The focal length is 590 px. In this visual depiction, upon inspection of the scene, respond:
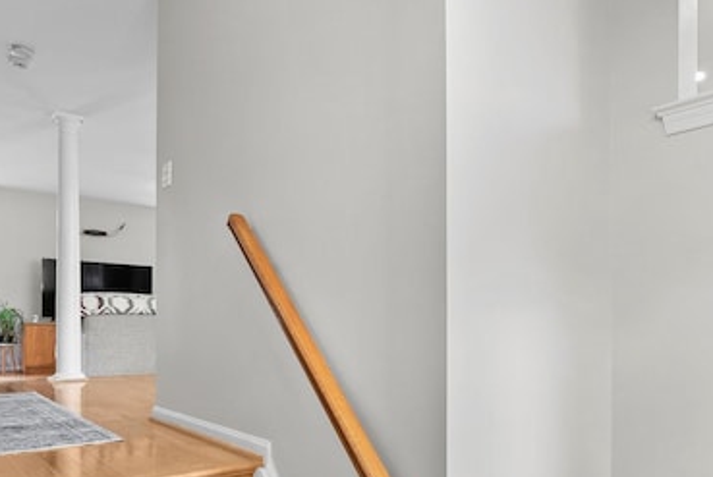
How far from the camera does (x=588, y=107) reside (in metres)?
1.73

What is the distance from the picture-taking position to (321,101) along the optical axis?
1919 mm

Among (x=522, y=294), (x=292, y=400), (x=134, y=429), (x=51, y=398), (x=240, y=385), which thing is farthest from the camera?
(x=51, y=398)

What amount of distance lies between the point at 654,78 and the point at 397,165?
2.68ft

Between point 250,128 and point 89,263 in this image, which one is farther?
point 89,263

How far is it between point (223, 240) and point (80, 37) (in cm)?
250

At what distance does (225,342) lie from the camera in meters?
2.46

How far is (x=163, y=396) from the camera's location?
3.07 metres

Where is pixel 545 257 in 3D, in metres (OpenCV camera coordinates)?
(0.53, 0.05, 1.57)

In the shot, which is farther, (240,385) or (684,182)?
(240,385)

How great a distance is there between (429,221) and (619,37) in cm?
92

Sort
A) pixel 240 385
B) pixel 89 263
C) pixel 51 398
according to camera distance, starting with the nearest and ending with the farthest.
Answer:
1. pixel 240 385
2. pixel 51 398
3. pixel 89 263

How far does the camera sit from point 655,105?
1.64 meters

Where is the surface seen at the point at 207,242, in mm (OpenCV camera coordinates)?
(-614, 28, 2679)

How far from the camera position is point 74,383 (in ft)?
17.8

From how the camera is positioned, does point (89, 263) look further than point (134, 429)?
Yes

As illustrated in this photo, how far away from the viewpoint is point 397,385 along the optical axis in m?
1.49

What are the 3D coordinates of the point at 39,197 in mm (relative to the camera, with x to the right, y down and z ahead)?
(-4479, -524, 9543)

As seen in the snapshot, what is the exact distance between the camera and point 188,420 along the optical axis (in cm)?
275

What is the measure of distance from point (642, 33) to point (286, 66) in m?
1.16

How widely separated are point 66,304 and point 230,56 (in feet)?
12.9

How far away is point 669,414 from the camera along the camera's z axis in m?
1.51

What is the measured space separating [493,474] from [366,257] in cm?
67
